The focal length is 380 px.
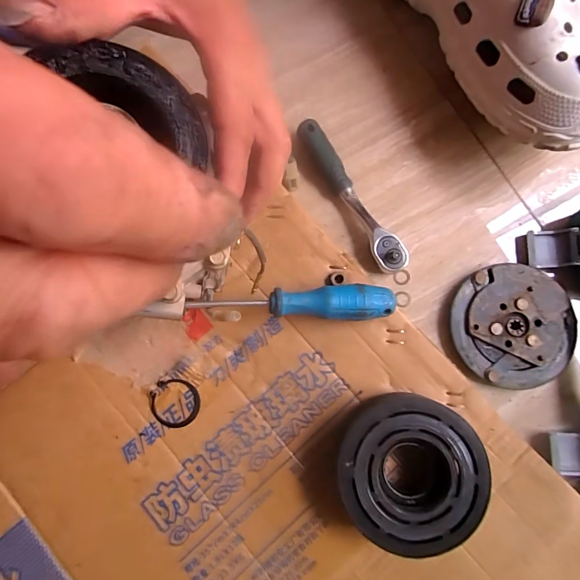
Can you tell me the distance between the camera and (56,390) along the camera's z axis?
298 mm

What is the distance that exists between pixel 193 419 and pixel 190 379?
0.032 m

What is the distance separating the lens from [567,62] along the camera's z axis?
0.254 meters

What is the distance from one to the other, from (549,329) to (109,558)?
38.4 centimetres

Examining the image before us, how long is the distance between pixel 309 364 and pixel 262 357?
0.039 m

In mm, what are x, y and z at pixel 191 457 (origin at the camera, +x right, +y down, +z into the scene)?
(-77, 132, 295)

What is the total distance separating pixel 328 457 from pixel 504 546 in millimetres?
142

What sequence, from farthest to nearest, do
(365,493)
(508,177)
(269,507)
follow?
(508,177) > (269,507) > (365,493)

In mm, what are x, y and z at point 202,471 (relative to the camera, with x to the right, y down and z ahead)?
(-69, 142, 293)

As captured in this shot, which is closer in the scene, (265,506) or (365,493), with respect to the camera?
(365,493)

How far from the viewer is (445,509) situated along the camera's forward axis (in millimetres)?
254

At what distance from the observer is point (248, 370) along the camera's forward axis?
30.8 cm

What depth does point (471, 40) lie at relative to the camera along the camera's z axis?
0.953 ft

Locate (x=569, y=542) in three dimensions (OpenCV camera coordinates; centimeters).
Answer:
(20.2, 18.2, 27.2)

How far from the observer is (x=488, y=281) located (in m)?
0.310

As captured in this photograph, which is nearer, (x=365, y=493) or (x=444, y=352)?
(x=365, y=493)

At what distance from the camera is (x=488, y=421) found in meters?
0.295

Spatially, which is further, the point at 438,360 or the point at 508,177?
the point at 508,177

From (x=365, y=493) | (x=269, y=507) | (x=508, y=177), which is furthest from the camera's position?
(x=508, y=177)

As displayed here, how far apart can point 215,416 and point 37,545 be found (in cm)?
16.2

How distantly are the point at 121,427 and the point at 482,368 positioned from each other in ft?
0.958

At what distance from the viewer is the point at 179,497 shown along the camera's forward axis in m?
0.289

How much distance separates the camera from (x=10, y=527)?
0.943 feet
